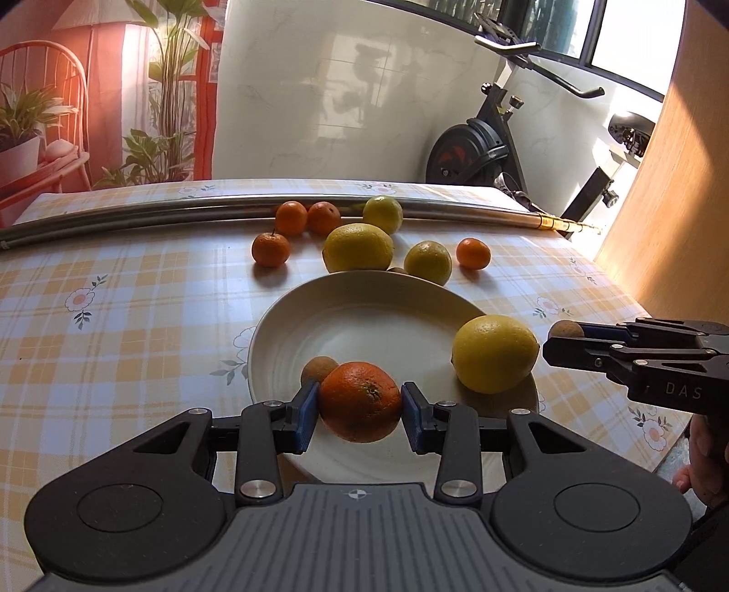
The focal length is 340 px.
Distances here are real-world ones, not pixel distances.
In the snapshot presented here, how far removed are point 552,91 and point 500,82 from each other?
29.1 cm

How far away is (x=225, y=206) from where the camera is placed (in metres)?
0.347

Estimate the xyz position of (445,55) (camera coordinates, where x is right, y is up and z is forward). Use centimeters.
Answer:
(40.8, 118.0, 123.1)

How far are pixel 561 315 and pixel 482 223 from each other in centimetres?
20.6

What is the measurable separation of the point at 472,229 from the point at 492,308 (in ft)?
0.600

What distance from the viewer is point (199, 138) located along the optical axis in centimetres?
96.6

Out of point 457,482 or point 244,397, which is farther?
point 244,397

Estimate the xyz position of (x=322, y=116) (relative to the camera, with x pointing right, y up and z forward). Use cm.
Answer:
(-15.6, 83.2, 130.5)

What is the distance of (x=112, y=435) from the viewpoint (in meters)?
0.158

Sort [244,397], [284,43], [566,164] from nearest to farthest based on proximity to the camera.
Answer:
1. [244,397]
2. [284,43]
3. [566,164]

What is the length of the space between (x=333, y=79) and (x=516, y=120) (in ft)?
2.759

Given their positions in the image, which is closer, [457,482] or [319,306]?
[457,482]

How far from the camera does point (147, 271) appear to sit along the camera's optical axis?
0.898 feet

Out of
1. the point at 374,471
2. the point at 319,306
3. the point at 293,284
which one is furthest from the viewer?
the point at 293,284

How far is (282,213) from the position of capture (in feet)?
1.123

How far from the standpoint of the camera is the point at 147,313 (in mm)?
237

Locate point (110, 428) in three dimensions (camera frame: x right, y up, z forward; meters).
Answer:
(-0.154, -0.074, 0.161)

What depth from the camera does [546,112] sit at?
3.723 feet

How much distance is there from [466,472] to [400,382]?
167 mm

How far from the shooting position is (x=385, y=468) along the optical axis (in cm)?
18.1

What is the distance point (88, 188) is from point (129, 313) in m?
0.770

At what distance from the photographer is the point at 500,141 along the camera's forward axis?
1.100 m

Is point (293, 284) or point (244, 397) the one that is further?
point (293, 284)
